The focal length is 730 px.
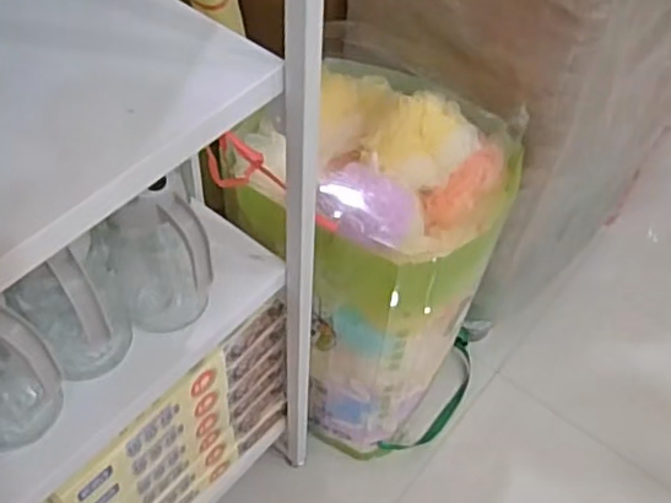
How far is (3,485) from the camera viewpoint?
572 mm

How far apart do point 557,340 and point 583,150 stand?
74.9 cm

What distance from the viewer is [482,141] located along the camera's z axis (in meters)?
0.856

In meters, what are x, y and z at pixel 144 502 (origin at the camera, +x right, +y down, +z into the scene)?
(-0.207, 0.271, 0.788)

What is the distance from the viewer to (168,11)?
1.890 ft

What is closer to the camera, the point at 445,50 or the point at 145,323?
the point at 145,323

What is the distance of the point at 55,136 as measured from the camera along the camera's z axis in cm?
48.0

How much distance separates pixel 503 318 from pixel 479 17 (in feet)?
1.727

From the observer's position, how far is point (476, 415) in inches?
43.92

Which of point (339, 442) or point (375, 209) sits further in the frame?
point (339, 442)

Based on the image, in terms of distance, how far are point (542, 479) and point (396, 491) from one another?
208 mm

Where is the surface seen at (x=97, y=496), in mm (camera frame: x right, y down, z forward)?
(-227, 234, 695)

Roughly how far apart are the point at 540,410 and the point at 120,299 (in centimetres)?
70.8

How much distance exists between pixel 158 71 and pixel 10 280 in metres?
0.189

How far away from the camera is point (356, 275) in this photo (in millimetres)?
776

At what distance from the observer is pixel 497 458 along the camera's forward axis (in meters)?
1.068

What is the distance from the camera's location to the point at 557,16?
2.466ft

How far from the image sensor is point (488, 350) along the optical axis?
1192 mm

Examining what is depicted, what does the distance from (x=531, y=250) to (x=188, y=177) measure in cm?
53.4

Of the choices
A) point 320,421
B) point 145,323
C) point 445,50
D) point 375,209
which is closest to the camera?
point 145,323

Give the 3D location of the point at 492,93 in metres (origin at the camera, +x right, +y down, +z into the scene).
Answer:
(0.183, -0.184, 0.856)

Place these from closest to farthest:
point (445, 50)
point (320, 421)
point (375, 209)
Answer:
point (375, 209) → point (445, 50) → point (320, 421)
